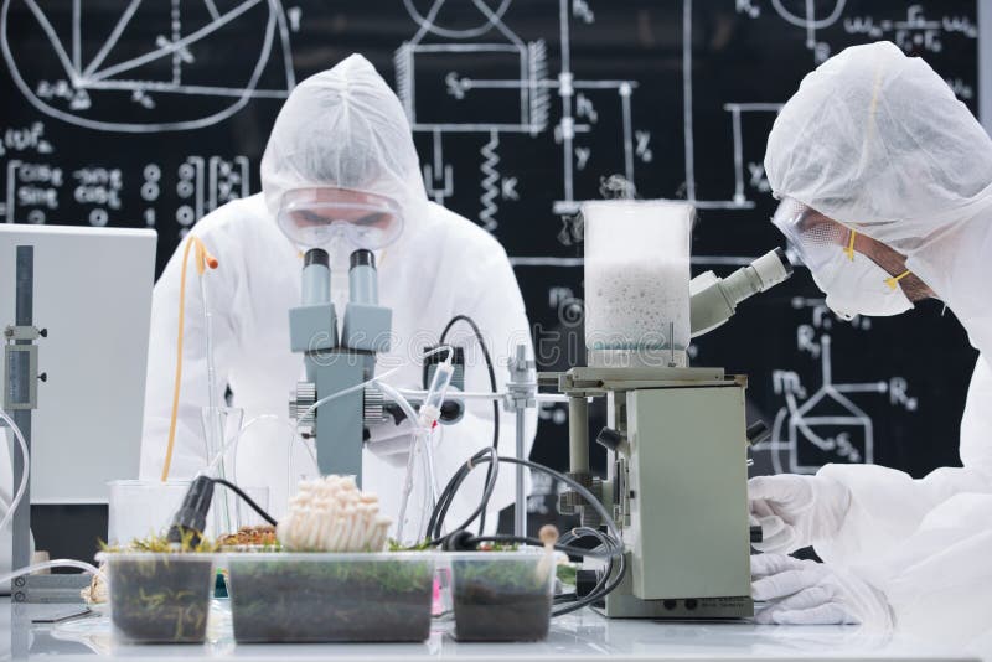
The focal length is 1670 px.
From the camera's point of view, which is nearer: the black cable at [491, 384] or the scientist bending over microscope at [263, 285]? black cable
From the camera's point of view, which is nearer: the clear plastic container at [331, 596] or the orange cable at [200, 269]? clear plastic container
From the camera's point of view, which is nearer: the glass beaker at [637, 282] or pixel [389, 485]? glass beaker at [637, 282]
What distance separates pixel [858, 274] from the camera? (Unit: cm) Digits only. 178.9
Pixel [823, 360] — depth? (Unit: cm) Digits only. 281.2
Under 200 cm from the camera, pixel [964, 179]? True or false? True.
